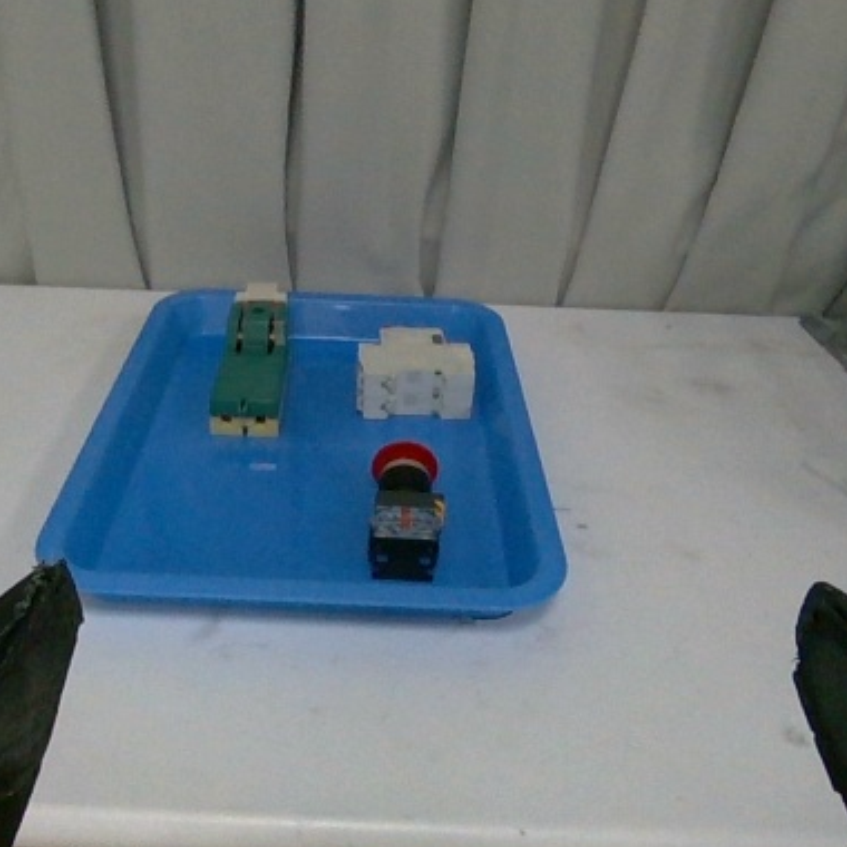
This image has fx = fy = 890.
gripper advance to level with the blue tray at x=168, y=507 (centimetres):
33
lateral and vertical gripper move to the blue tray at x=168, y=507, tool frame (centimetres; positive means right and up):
(-11, -25)
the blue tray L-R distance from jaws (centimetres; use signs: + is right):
-11
